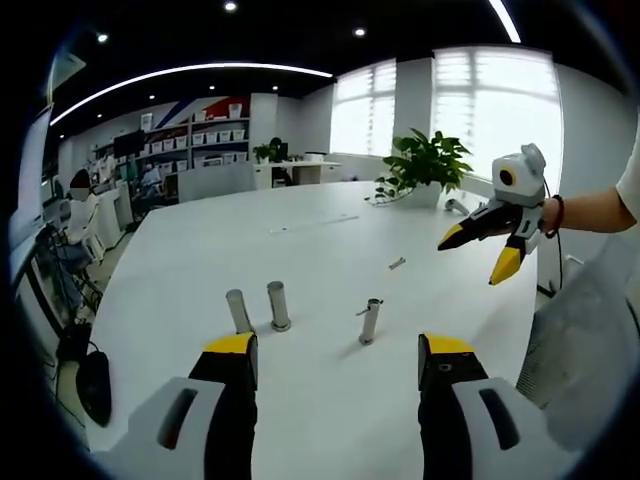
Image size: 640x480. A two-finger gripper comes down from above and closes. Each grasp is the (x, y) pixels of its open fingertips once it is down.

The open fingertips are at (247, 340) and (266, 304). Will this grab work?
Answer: No

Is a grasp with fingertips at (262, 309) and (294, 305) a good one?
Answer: Yes

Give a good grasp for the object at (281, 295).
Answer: [[261, 307], [294, 304]]

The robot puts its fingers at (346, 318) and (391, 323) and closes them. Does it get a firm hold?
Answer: Yes

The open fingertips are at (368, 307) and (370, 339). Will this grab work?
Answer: Yes

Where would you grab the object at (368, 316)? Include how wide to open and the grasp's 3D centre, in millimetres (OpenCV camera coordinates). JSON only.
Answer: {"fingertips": [[356, 318], [382, 325]], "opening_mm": 31, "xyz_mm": [40, 88, 227]}

